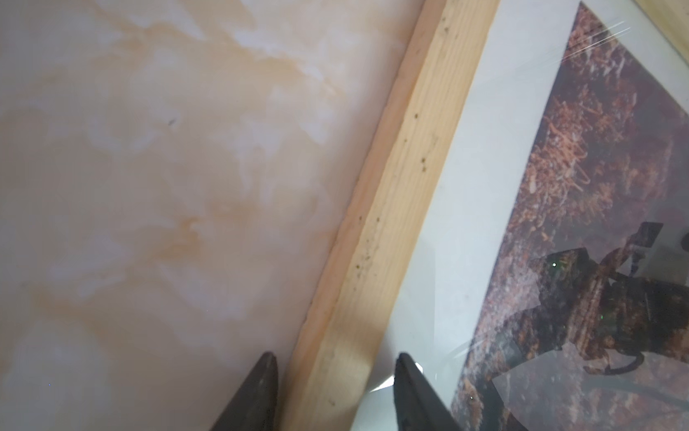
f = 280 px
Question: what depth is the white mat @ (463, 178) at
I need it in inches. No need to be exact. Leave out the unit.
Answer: 4

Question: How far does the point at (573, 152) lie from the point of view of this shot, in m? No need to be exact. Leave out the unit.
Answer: 0.13

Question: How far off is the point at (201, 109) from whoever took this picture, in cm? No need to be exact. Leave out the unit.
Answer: 9

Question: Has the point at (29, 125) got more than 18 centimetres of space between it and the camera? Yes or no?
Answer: no

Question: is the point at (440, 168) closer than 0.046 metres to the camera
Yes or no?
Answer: no

